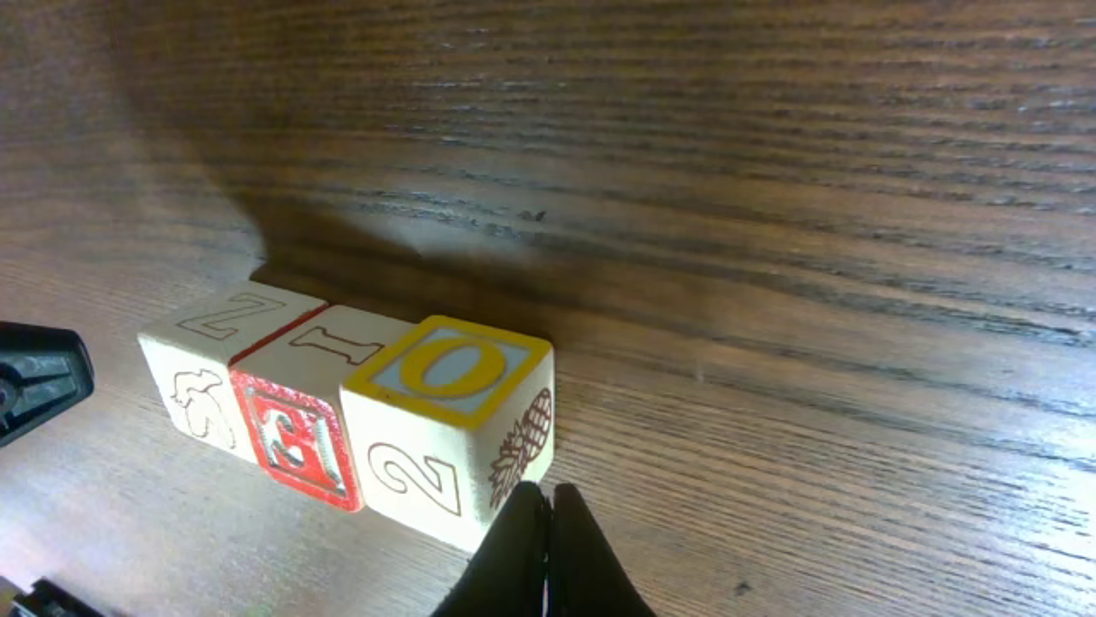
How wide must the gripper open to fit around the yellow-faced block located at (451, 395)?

44 mm.

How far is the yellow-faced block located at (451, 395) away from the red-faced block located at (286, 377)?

36 mm.

